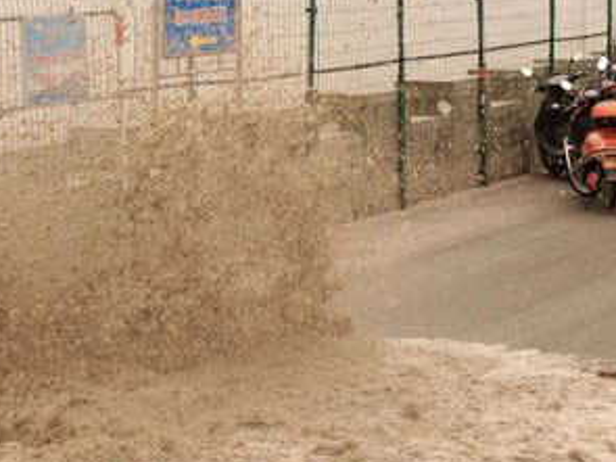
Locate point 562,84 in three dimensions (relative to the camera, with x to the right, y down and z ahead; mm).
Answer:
(2690, -1542, 18413)

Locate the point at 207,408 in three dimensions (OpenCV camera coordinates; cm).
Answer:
(-53, 93, 926)

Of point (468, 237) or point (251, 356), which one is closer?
point (251, 356)

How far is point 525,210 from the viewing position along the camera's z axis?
17296 mm

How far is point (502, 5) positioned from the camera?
20.1 metres

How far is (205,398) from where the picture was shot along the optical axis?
31.0ft

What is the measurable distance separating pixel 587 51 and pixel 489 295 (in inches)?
460

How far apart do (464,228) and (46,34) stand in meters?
4.30

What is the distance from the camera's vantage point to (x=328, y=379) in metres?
9.93

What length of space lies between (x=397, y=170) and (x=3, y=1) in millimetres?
4700

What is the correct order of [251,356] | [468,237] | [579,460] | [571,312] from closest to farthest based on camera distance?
1. [579,460]
2. [251,356]
3. [571,312]
4. [468,237]

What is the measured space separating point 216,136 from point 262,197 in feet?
1.96

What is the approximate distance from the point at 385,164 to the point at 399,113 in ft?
1.79

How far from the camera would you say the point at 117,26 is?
15273mm

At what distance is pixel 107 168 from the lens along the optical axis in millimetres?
11827

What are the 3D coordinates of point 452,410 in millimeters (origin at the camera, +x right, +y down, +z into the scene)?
(771, 960, 9403)

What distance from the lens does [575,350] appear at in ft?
36.5

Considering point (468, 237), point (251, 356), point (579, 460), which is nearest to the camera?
point (579, 460)

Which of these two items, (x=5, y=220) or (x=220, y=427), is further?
(x=5, y=220)

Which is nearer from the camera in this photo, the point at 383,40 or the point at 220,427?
the point at 220,427

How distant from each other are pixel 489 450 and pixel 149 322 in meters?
2.65

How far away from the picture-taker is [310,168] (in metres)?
12.5

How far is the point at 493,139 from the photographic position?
19.3m
